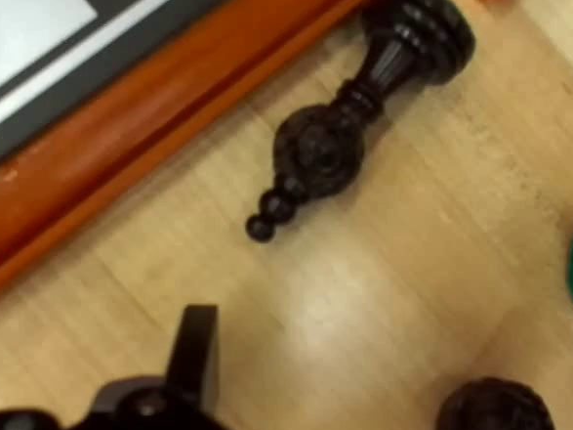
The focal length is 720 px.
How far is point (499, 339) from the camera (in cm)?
18.4
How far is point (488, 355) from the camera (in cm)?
18.3
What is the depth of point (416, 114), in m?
0.187
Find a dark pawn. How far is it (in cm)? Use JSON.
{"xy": [416, 27], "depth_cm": 16.2}
